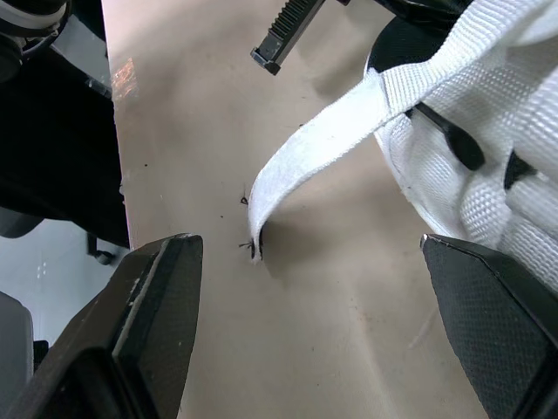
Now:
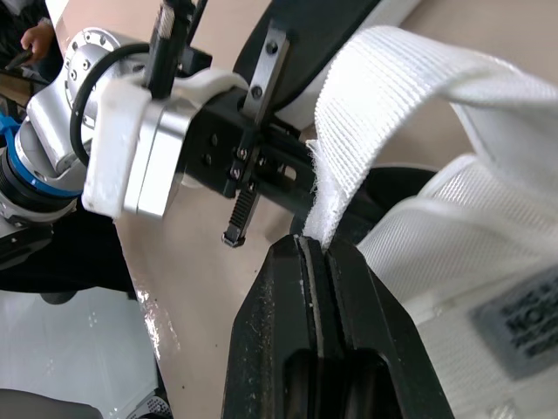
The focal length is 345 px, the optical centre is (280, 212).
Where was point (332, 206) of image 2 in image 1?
moved
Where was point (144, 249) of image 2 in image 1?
[134, 112]
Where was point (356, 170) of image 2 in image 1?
moved
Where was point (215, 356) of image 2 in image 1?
[204, 233]
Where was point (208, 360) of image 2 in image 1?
hidden
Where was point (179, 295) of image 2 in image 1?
[169, 161]
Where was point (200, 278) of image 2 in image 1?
[204, 139]
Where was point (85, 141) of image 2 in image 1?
out of view
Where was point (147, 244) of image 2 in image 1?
[140, 107]
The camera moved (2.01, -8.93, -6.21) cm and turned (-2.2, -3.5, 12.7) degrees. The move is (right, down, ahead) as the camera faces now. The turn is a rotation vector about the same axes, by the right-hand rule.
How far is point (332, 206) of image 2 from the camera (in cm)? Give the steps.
In image 1: it moved, so can't triangulate
Estimated depth: about 8.1 cm
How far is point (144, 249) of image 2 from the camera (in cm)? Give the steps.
In image 1: (134, 112)
Lens distortion: small
Corrected for the turn = (134, 112) rotated by (2.2, 3.5, -12.7) degrees = (137, 132)
Shift in y = 132 - 249 = -117 px
Pixels from centre = 132 - 212 = -80 px
Depth = (focal length * move down - pixels from centre * move ahead) / shift = (345 * (-8.93) - (-80) * (-6.21)) / (-117) = (-3080.85 - 496.8) / (-117) = -3577.65 / (-117) = 30.6 cm
